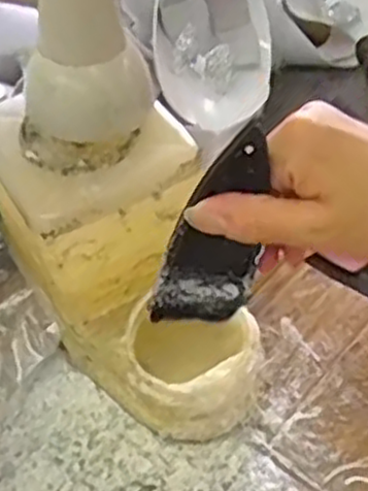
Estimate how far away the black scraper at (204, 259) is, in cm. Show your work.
Edge pixels: (254, 121), (192, 320)
Physical size ~ 9.7 cm
Size in pixels = sqrt((254 - 192)**2 + (320 - 121)**2) = 208 px
Focal length ~ 750 px
Depth = focal length * physical size / size in pixels = 750 * 9.7 / 208 = 35.0 cm
